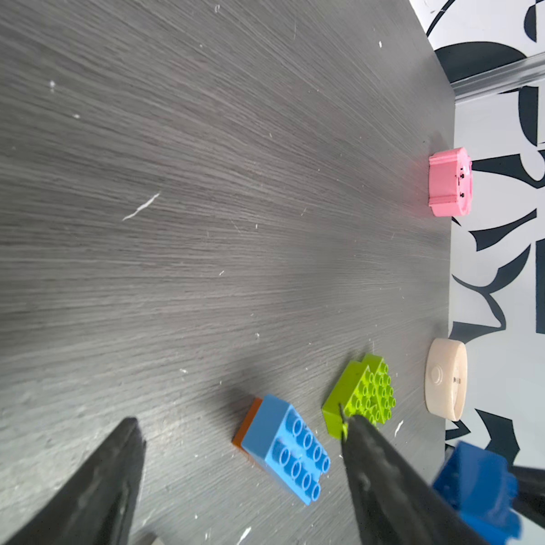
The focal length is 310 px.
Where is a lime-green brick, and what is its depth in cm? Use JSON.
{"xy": [361, 392], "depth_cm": 28.1}
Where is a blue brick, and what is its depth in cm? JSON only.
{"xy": [279, 441], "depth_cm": 16.5}
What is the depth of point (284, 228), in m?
0.229
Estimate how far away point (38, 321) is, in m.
0.119
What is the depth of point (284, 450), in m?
0.164
